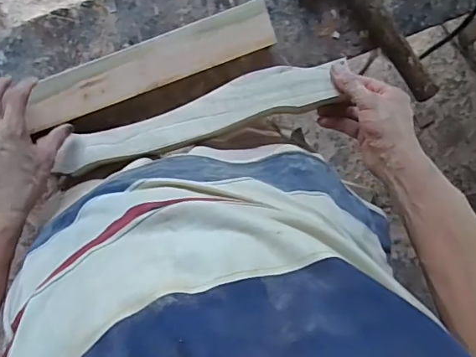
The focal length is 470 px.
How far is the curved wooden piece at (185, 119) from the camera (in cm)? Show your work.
Edges: (56, 156), (330, 76)
True span ≈ 37.8 cm
Apparent span = √((330 − 56)² + (156 − 76)²) = 285 px
Depth = focal length × true span ÷ apparent span = 470 × 37.8 ÷ 285 = 62.3 cm
